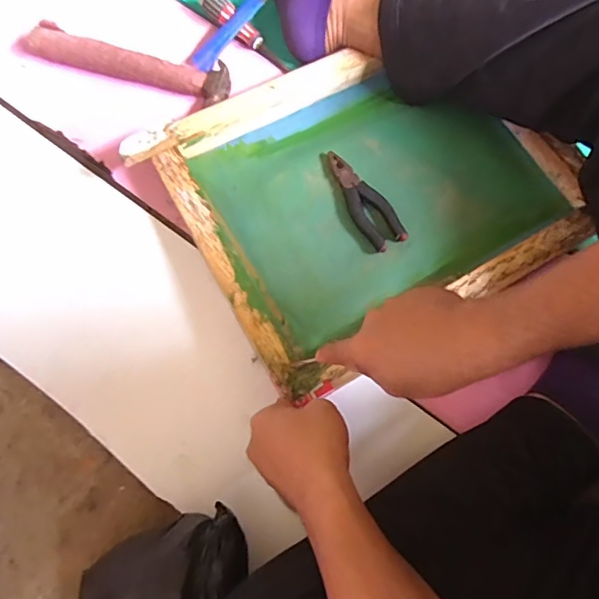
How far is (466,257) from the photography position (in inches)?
23.05

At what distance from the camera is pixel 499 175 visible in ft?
2.056

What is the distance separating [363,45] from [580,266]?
1.417 ft

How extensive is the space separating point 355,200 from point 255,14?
0.287m

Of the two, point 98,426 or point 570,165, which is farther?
point 570,165

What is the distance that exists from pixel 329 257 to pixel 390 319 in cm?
19.7

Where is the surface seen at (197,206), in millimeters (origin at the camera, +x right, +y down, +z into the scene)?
(-117, -107, 568)

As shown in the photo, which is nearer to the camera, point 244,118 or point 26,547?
point 26,547

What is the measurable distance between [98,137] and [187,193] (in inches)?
7.60

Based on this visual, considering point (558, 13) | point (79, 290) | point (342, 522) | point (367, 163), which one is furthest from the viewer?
point (367, 163)

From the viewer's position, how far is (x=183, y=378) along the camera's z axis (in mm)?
541

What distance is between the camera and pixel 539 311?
345 mm

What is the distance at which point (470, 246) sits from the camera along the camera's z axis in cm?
59.0

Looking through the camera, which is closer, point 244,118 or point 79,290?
point 79,290

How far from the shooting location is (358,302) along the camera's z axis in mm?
572

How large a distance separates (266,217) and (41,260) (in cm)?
26.7

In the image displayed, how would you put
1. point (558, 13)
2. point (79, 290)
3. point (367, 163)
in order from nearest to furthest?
point (558, 13), point (79, 290), point (367, 163)

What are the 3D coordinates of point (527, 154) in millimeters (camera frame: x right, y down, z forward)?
(293, -186, 637)

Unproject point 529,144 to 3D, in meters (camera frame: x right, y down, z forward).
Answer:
(0.294, -0.198, 0.632)

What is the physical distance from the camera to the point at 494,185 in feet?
2.036

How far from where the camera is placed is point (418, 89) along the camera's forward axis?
59.5 centimetres

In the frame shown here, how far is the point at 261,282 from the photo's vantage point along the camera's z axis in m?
0.573

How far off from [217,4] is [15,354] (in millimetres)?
514
